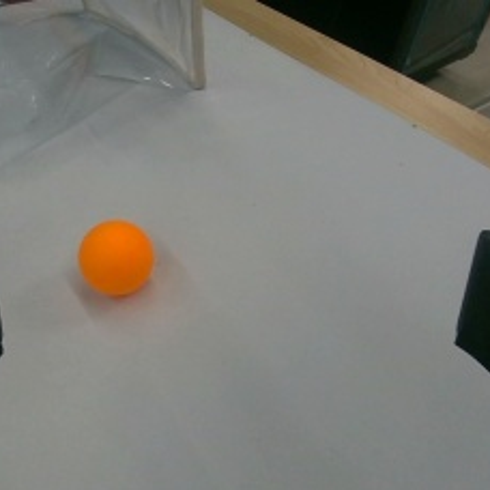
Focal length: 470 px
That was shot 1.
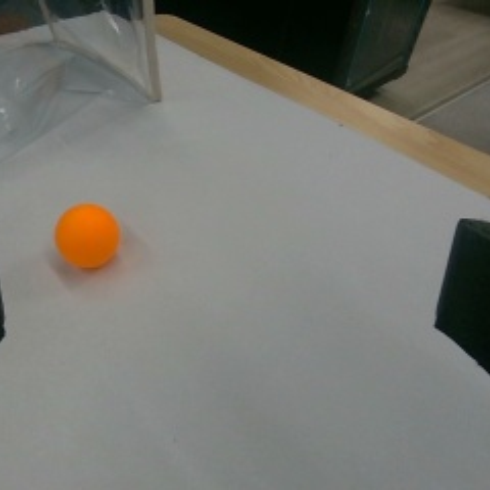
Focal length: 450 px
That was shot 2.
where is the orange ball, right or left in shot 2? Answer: left
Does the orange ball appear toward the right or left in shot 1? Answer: left
